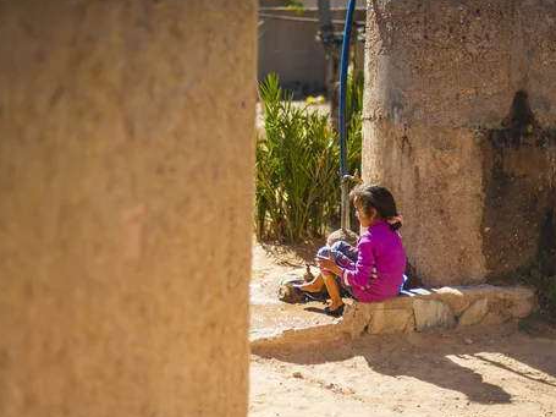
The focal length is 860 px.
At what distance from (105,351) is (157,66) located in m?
0.42

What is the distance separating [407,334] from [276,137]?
7.20ft

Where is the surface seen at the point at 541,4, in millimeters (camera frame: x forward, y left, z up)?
(4209, -1290, 997)

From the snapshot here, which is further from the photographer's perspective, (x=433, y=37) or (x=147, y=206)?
(x=433, y=37)

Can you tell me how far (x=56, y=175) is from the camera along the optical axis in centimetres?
116

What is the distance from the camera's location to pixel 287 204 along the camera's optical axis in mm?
6239

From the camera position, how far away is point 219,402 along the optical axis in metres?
1.46

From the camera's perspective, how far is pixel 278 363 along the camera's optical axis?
3.86 meters

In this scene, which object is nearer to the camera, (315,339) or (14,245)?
(14,245)

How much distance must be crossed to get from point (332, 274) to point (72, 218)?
3.24 m

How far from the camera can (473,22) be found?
4217mm

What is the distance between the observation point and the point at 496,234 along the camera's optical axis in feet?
14.2

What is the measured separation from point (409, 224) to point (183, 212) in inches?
129

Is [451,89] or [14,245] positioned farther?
[451,89]

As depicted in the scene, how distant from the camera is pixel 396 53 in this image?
4.36 meters

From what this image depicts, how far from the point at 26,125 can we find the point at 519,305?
363cm

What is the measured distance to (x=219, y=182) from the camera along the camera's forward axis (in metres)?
1.38

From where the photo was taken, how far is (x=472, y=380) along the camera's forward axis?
3709 millimetres

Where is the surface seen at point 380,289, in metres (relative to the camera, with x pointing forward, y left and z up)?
(4.06, -0.49, -0.38)

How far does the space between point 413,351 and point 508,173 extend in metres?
1.02

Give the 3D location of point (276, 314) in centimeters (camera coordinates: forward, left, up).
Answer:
(432, 1, -53)
